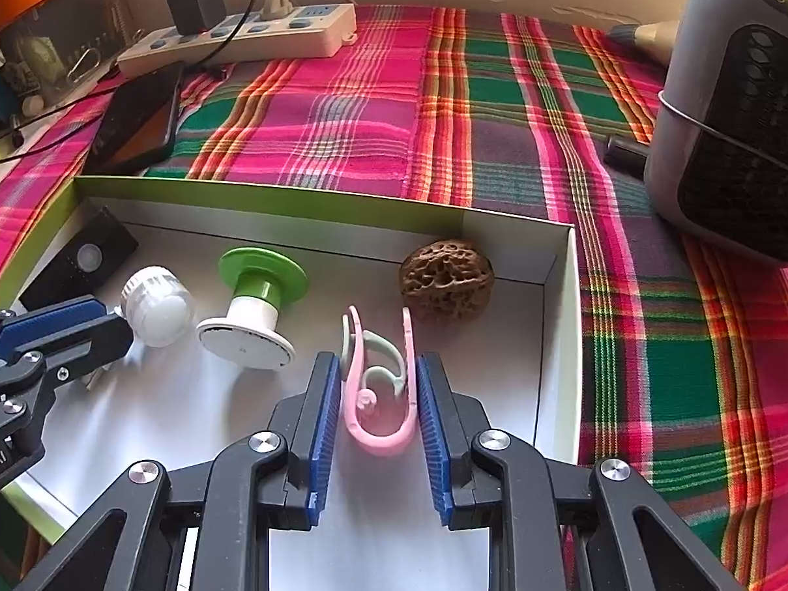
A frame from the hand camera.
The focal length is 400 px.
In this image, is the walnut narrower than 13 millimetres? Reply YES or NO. NO.
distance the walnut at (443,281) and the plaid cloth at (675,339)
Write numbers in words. One hundred five millimetres.
